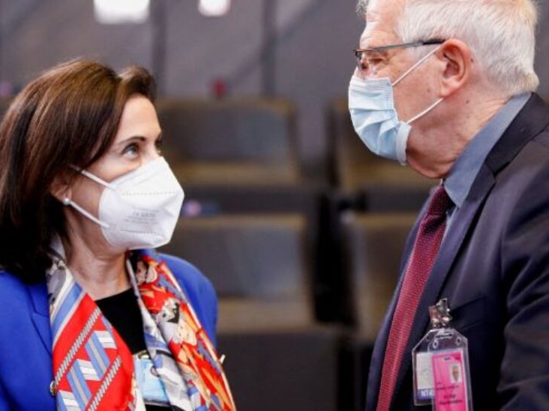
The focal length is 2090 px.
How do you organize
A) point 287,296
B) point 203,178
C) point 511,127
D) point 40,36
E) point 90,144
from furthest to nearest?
point 40,36, point 203,178, point 287,296, point 90,144, point 511,127

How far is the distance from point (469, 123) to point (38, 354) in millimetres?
952

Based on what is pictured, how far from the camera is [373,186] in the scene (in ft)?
27.9

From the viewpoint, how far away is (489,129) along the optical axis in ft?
11.3

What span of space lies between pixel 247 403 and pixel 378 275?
3.56ft

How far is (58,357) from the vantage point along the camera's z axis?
392 cm

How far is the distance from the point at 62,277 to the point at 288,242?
146 inches

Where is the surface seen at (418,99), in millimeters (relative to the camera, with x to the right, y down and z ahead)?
(250, -184, 3623)

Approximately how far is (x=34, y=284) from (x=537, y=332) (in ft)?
4.65

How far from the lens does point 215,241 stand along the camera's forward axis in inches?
300

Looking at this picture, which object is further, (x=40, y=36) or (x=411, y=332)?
(x=40, y=36)

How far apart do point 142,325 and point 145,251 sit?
31cm

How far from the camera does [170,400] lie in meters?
4.08

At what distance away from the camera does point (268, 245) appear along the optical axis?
25.4 feet

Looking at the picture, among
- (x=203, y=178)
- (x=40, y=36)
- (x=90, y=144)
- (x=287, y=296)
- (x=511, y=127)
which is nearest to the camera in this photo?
(x=511, y=127)

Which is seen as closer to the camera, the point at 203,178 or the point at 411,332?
the point at 411,332

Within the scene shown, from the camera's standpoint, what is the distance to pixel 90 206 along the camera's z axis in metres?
4.21

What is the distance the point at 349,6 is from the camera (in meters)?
11.1

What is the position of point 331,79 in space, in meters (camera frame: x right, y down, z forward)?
(0.30, -0.67, 11.07)

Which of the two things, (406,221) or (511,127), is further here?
(406,221)

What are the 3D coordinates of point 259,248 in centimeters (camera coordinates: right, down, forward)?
(-6, 16, 770)

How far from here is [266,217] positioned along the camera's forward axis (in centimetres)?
783

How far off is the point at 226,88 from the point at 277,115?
1.51 meters
